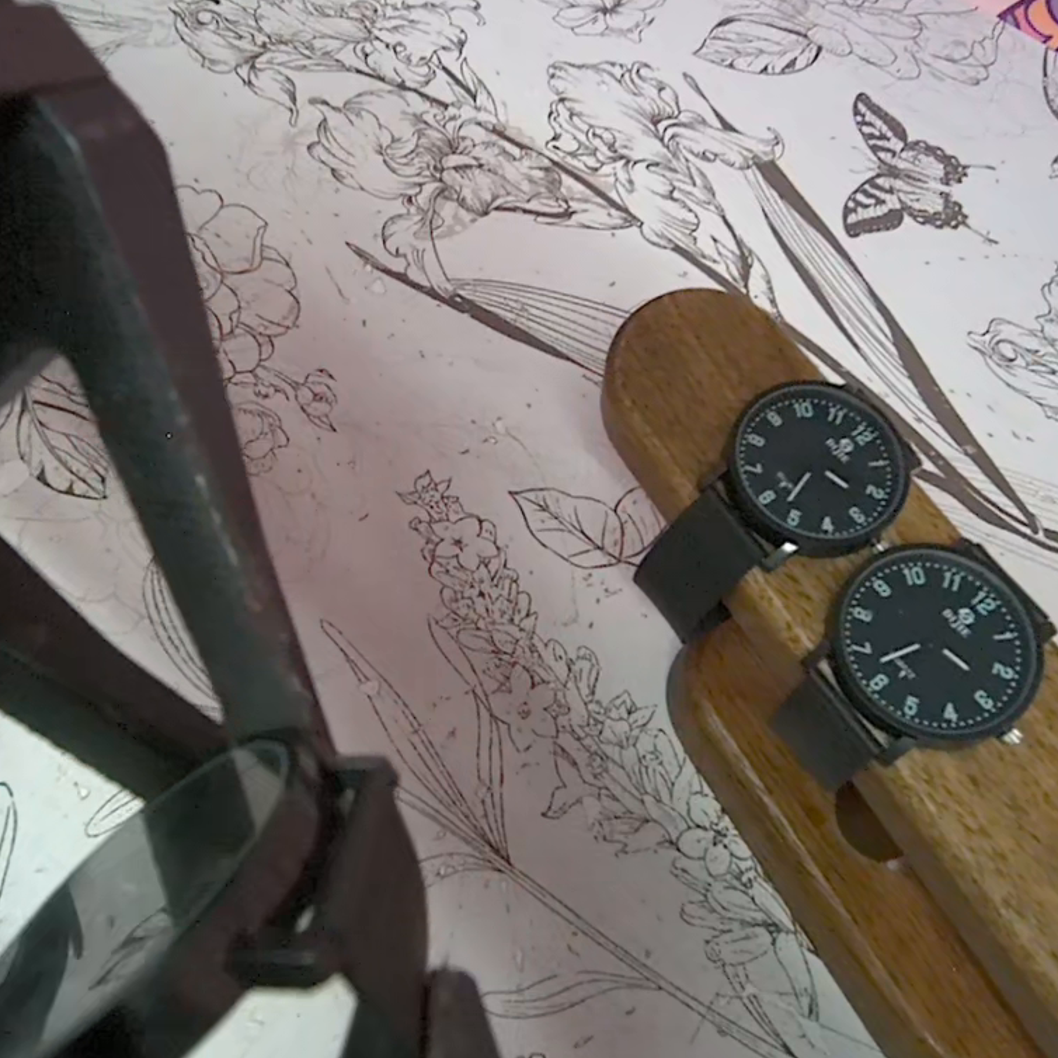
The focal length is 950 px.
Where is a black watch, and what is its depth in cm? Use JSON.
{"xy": [815, 479], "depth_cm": 21.7}
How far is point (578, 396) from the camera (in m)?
0.339
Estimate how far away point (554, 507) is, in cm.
31.5
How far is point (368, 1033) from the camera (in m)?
0.083
